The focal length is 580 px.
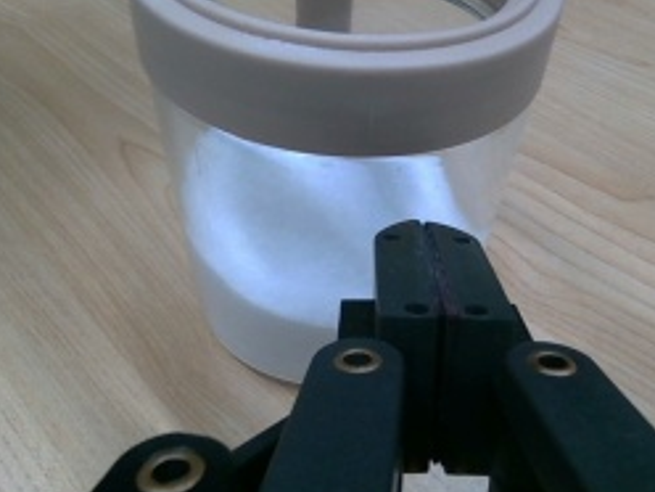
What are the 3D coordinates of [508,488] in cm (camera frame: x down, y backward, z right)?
(3.2, -7.3, 2.4)

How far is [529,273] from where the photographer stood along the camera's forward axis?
17.6 centimetres

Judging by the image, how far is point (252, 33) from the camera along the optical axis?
0.278ft

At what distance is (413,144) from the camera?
9.0 cm

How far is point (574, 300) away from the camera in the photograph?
169 millimetres

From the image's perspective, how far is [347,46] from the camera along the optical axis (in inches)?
3.26

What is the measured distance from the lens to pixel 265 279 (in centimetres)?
12.3

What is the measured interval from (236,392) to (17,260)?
3.20 inches

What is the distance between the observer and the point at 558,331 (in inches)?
6.32

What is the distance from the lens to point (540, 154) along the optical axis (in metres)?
0.218

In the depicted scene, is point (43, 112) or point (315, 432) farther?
point (43, 112)

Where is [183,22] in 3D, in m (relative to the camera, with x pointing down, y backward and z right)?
(-0.033, -0.087, -0.021)

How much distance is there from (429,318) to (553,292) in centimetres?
10.8

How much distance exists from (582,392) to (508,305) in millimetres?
18

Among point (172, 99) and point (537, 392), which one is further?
point (172, 99)

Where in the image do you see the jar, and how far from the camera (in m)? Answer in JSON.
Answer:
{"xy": [342, 133], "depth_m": 0.087}

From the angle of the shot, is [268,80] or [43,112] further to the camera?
[43,112]
